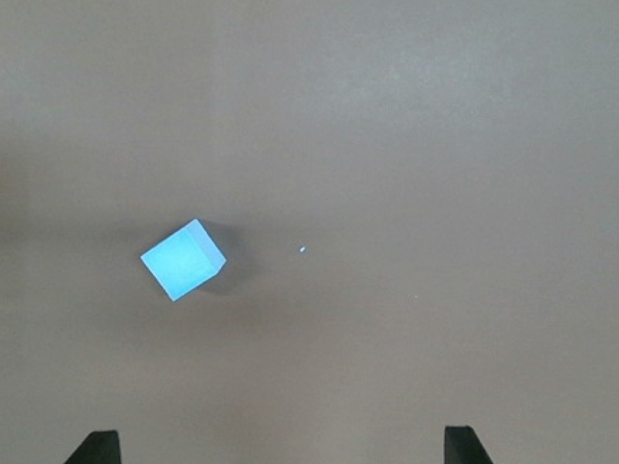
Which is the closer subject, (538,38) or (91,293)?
(538,38)

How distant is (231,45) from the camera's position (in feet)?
1.98

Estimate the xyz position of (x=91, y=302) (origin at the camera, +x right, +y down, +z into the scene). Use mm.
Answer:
(-260, 84, 655)

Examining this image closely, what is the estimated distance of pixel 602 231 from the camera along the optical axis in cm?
63.0

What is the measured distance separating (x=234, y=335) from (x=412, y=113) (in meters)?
0.33

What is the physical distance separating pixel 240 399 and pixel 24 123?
408mm

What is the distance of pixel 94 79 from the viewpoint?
0.61 meters

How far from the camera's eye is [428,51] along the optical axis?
59.9 centimetres

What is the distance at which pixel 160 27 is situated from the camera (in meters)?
0.60

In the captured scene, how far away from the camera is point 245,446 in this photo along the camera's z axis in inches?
26.96

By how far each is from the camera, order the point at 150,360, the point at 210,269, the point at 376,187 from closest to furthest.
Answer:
the point at 210,269
the point at 376,187
the point at 150,360

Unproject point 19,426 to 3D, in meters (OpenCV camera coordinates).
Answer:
(-0.364, 0.244, 0.685)

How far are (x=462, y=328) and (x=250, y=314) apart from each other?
255mm

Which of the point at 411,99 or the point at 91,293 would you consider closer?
the point at 411,99

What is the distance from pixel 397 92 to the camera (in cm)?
60.8

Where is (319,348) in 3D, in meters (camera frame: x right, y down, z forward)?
(0.012, 0.141, 0.661)

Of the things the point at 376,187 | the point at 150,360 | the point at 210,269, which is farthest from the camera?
the point at 150,360

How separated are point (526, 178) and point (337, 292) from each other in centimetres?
25.3

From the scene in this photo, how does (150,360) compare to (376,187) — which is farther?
(150,360)

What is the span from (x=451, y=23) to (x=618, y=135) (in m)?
0.23

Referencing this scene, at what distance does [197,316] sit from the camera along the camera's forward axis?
2.154ft

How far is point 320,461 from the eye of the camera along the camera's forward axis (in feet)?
2.25

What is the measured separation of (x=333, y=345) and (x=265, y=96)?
30.2cm
